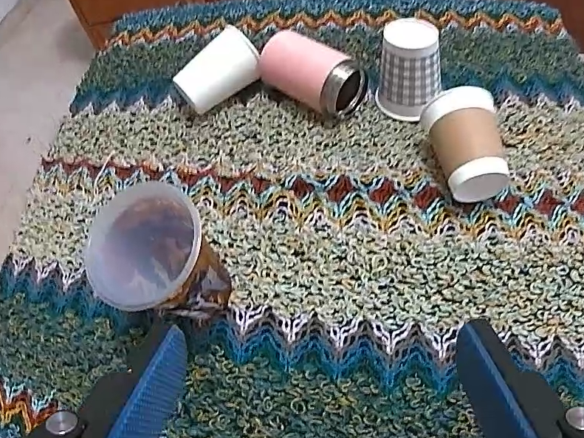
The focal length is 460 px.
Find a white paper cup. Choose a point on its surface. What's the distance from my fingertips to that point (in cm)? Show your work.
Where the fingertips would meet: pixel (327, 333), depth ≈ 12.9 cm
White paper cup: pixel (224, 67), depth ≈ 45.8 cm
Ahead = object depth - fingertip depth = 45.8 - 12.9 = 32.9 cm
Right of the fingertips ≈ -10.6 cm
Down from the fingertips ≈ -18.4 cm
Straight-line distance = sqrt(ahead^2 + right^2 + down^2) = sqrt(32.9^2 + (-10.6)^2 + (-18.4)^2) = 39.2 cm
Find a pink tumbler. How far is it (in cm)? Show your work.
Pixel: (301, 67)
Edges: (299, 101), (327, 46)
Span in the image = sqrt((327 - 299)^2 + (101 - 46)^2) = 62 px
Actual span ≈ 6.3 cm
Depth = focal length * actual span / span in the image = 460 * 6.3 / 62 = 46.7 cm
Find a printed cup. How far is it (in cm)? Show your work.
Pixel: (461, 117)
Edges: (452, 89), (477, 201)
Span in the image = sqrt((477 - 452)^2 + (201 - 89)^2) = 115 px
Actual span ≈ 10.0 cm
Depth = focal length * actual span / span in the image = 460 * 10.0 / 115 = 40.0 cm
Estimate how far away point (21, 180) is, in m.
1.383
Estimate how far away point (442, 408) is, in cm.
31.3
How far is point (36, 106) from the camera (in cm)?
158.0
